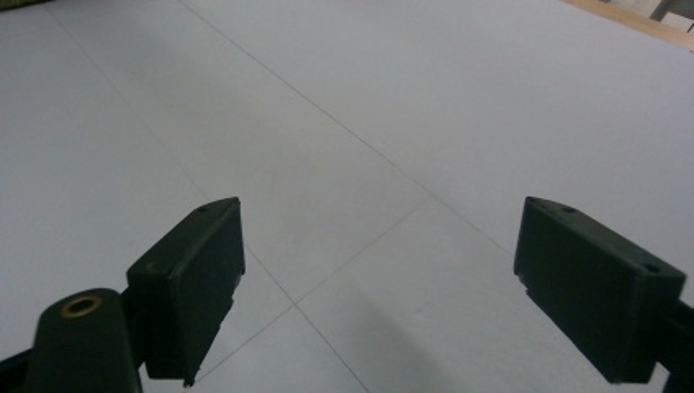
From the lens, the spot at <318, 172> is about 201mm away.
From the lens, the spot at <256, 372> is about 137mm away.
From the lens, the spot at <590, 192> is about 202mm away.
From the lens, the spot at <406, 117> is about 235mm away.
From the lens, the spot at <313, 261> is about 168mm away.
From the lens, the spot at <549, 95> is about 257mm away.
